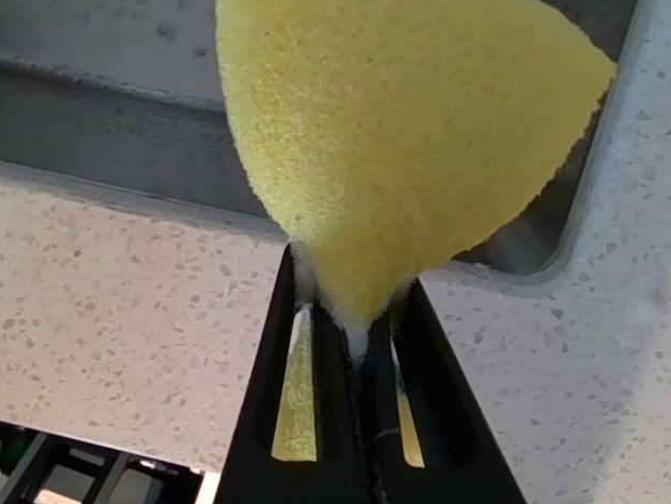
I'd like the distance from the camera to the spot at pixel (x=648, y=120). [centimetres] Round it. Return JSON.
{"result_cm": 24}
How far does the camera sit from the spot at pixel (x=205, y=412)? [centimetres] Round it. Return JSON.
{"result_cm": 27}
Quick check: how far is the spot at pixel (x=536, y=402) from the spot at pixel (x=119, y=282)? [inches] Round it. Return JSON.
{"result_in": 6}
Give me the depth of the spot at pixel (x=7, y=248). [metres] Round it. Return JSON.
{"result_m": 0.26}
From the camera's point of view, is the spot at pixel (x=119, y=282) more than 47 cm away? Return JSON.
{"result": false}
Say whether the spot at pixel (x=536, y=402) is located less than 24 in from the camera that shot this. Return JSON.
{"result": true}
